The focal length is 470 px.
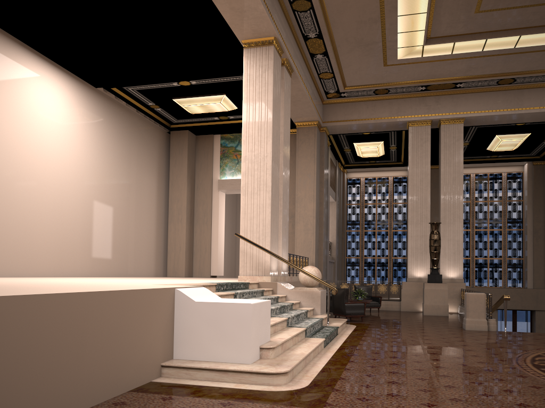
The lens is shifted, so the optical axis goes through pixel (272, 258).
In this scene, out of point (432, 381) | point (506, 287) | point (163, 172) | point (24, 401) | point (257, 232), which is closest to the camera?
point (24, 401)

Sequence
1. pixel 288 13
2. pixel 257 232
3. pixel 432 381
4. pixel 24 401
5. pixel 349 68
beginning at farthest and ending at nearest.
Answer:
pixel 349 68 > pixel 288 13 > pixel 257 232 > pixel 432 381 > pixel 24 401

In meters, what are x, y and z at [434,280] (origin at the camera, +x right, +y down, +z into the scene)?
(4.82, 0.67, 14.00)

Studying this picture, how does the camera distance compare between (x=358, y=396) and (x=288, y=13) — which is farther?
(x=288, y=13)

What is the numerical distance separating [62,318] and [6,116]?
8.70 metres

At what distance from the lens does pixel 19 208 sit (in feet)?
35.0

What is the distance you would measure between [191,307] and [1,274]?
22.8 feet

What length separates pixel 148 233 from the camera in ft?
53.1

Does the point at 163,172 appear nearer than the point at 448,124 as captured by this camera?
No

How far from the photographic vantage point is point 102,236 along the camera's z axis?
1367cm

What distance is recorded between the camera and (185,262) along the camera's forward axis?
17.0 meters

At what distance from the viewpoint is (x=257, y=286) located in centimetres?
1016

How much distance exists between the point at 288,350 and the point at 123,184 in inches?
414

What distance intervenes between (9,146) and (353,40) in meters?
8.78

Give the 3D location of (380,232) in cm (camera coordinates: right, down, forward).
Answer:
(531, -125, 2308)

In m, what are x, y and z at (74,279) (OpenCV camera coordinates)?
(-4.11, 0.44, 9.71)

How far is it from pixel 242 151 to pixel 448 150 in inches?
325

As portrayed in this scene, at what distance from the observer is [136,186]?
15426 mm

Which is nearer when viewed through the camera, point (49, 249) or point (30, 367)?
point (30, 367)

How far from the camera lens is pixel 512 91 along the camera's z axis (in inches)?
584

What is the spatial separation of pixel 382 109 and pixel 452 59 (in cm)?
298

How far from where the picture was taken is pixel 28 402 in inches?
128

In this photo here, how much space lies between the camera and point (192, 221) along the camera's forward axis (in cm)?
1751
